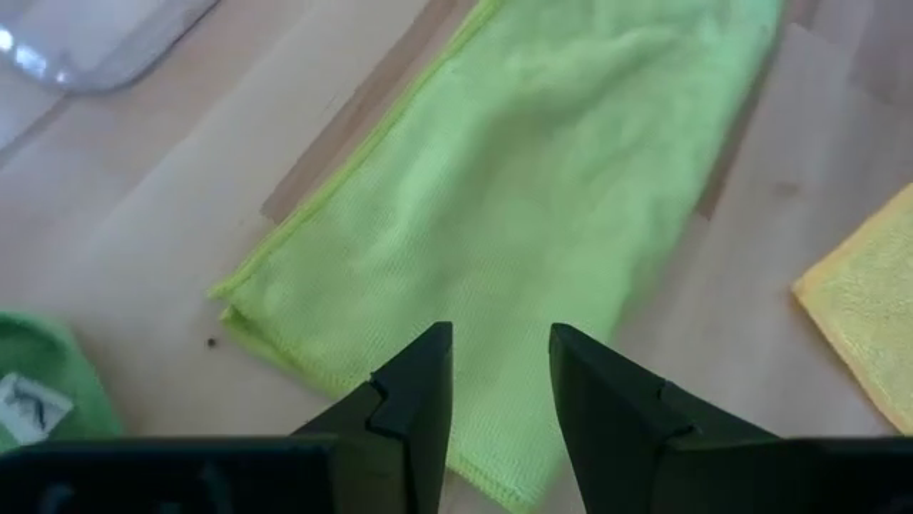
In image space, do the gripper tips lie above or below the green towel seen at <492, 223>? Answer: Below.
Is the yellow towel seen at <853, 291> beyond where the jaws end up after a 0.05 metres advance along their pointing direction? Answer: Yep.
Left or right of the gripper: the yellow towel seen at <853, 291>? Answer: right
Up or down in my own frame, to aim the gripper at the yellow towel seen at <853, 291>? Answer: Down.
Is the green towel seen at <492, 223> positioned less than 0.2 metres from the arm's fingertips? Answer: Yep.
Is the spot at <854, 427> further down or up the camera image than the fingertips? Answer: Down.
